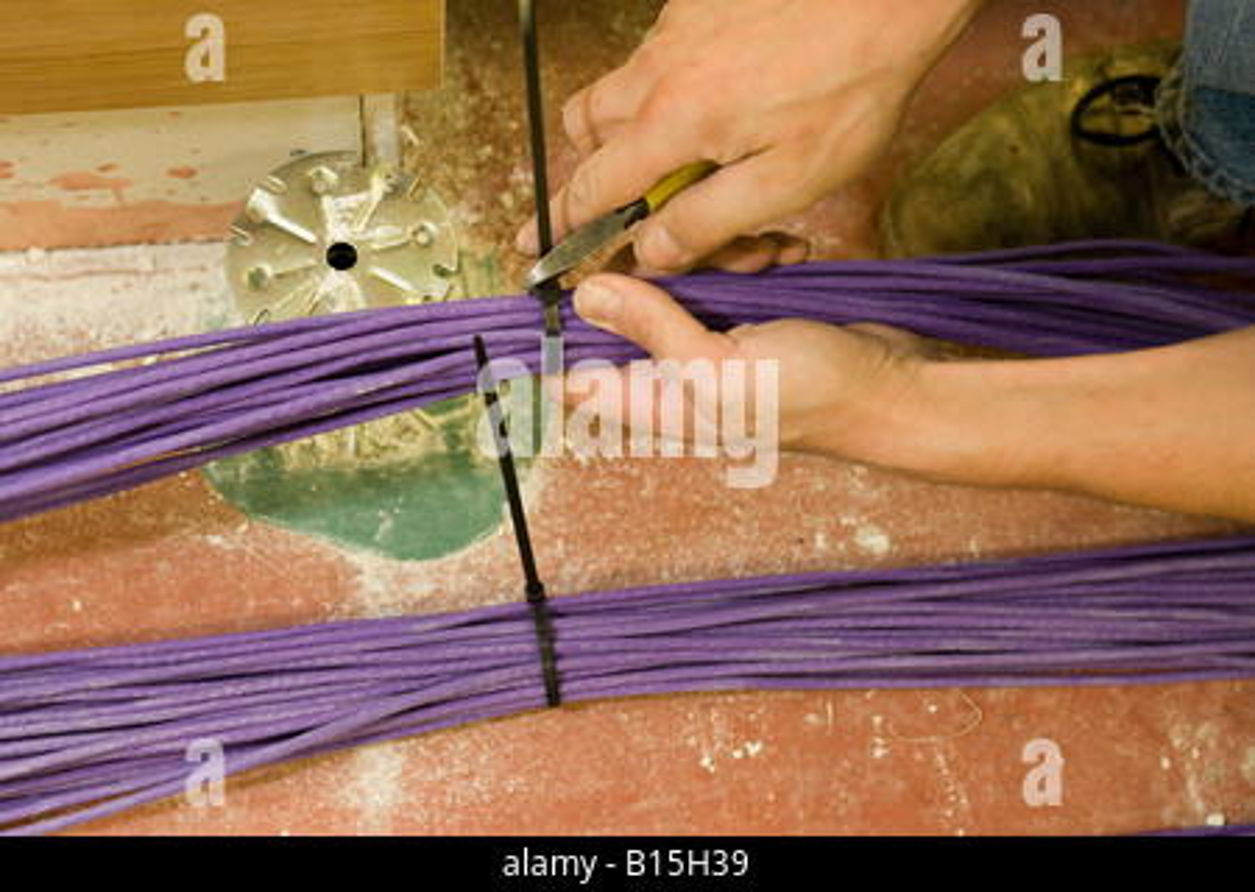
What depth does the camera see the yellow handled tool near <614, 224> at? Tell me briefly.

Depth: 87.1 centimeters.

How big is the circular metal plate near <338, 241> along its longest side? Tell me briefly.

My estimate is 11.9 centimeters.

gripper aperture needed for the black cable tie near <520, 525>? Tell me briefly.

I'd estimate 0.6 centimeters.

